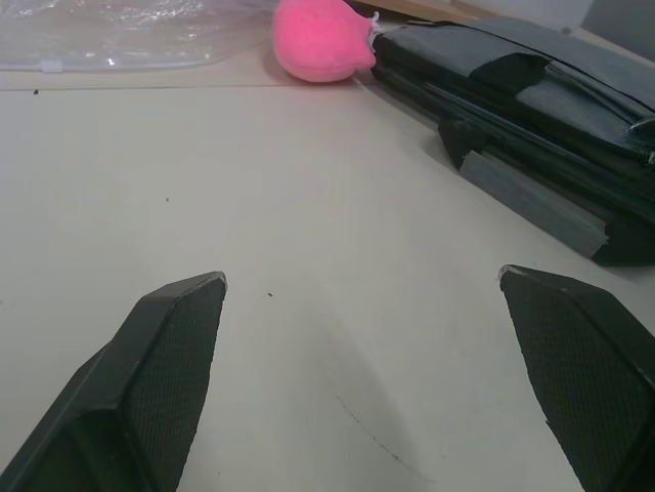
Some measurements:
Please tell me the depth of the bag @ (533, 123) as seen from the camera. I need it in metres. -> 0.273
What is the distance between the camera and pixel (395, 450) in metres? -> 0.128
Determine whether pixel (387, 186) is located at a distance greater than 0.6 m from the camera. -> no
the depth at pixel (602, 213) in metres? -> 0.255
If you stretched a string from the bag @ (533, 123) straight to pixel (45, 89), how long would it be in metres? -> 0.323
